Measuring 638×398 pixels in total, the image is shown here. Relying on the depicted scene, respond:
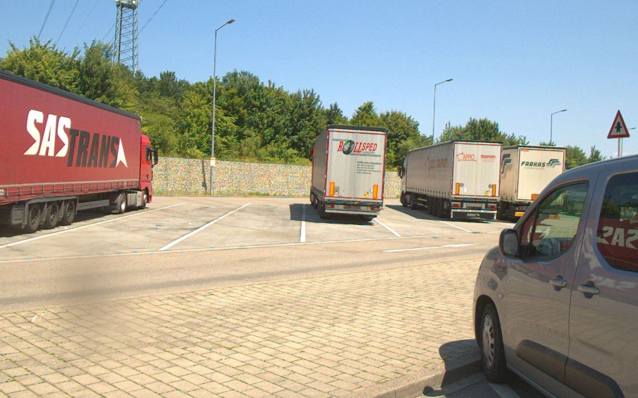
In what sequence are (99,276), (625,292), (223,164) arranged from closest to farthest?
1. (625,292)
2. (99,276)
3. (223,164)

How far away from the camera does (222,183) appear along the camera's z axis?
49.5 metres

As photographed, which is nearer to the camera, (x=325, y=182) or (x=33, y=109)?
(x=33, y=109)

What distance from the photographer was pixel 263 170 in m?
52.7

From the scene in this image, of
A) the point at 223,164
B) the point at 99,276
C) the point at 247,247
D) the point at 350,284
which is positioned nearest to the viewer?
the point at 350,284

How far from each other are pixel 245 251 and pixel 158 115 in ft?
118

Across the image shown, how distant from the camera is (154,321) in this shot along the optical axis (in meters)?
6.51

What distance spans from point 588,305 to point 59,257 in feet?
39.9

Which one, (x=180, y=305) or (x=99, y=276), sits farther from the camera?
(x=99, y=276)

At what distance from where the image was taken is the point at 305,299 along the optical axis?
8.06 m

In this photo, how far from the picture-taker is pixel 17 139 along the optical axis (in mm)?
16104

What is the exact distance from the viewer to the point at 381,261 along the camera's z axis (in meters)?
13.5

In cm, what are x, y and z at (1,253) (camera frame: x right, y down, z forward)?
(-697, 114, 1377)

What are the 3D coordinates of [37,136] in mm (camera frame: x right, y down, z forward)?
(-7810, -1663, 17359)

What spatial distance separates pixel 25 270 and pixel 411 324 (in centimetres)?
772

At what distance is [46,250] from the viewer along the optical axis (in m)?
14.6

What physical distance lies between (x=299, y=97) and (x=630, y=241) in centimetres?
5776

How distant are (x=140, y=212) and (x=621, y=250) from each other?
25.5m

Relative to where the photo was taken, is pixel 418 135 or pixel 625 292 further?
pixel 418 135

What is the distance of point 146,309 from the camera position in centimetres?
710

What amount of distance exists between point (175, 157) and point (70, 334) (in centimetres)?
4322

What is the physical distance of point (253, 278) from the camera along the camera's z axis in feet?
34.7

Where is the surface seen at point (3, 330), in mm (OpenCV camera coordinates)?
(-2923, 1166, 5816)
